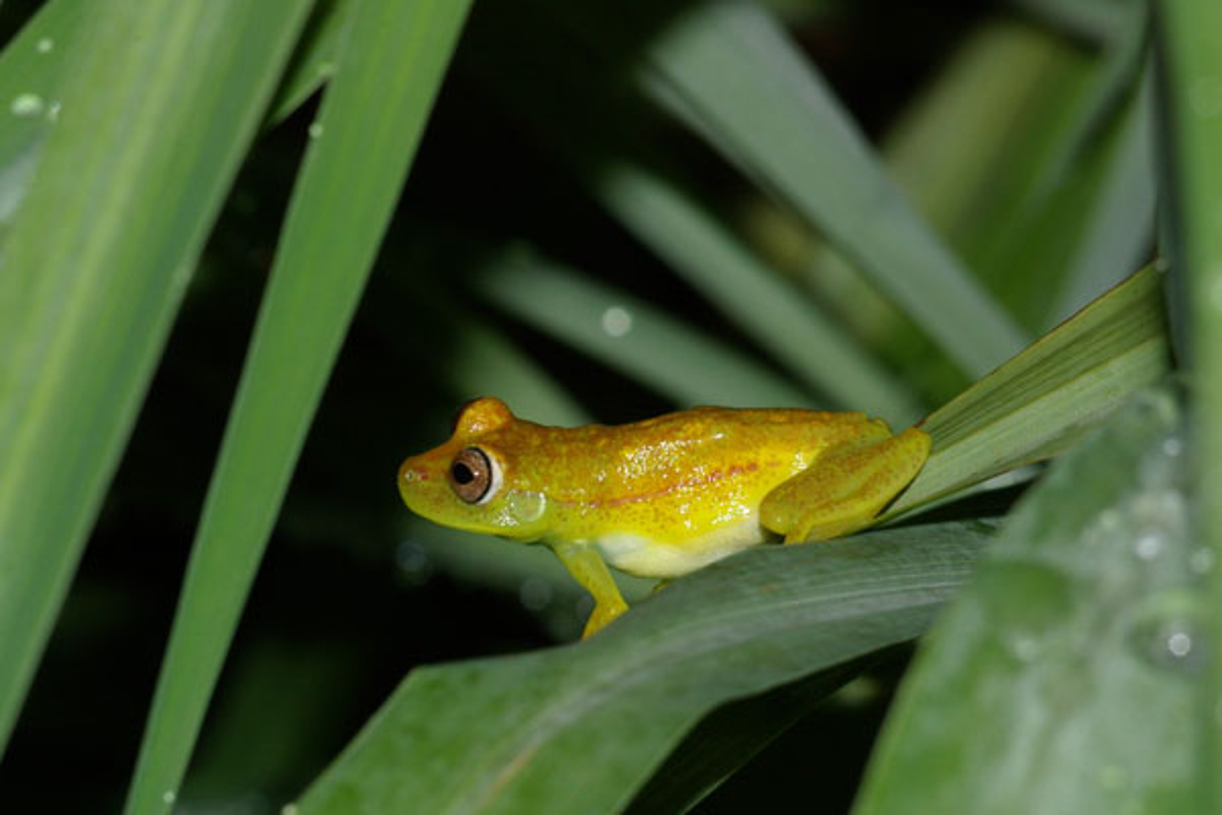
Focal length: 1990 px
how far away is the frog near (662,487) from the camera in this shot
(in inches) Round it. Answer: Looks like 5 inches.
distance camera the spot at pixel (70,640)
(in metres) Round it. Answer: Close to 0.17 metres.
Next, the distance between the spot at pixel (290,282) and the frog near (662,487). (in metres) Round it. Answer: Best guess: 0.05 metres.
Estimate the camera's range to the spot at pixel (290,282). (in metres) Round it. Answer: Close to 0.09 metres.
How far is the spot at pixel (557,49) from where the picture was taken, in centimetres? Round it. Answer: That's 14 centimetres.
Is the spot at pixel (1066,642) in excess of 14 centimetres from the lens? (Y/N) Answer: N.
